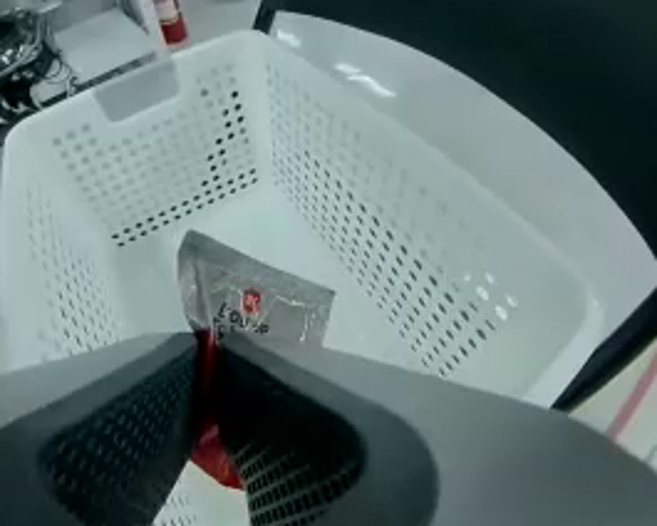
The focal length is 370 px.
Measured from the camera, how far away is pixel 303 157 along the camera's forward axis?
0.35 metres

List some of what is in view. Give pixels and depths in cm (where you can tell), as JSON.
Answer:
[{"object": "empty white perforated basket", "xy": [137, 172], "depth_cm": 33.9}, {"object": "small silvery sachet", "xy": [254, 301], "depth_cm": 12.1}, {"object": "black chair", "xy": [583, 23]}]

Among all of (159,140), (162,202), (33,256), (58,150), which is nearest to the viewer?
(33,256)

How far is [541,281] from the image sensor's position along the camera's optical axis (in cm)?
19.2

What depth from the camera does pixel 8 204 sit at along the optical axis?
0.626 ft

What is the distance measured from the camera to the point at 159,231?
0.41 m

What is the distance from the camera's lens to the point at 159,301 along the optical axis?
0.39 m

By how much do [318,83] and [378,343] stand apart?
240mm

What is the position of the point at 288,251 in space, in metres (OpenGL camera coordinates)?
(-0.043, 0.011, -0.419)

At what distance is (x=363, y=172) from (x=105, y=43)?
153.8 cm

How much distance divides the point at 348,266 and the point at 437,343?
0.388 ft

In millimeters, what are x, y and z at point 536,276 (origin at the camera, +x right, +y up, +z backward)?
(105, -11, -194)

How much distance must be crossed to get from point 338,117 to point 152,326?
0.28m

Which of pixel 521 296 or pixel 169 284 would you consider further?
pixel 169 284

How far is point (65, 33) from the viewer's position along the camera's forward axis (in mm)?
1247

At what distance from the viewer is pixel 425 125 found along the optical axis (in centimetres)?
29.7

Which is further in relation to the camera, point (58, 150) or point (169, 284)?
point (169, 284)

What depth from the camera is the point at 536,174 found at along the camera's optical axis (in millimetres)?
244
